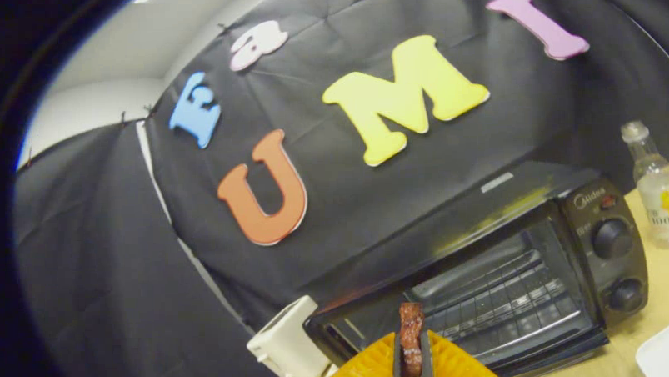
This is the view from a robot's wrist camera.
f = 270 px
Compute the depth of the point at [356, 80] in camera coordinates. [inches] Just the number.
26.9

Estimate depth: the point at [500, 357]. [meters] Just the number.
0.186

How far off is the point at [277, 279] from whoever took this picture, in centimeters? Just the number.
79.6

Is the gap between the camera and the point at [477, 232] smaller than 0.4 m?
yes

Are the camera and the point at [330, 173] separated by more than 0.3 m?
yes

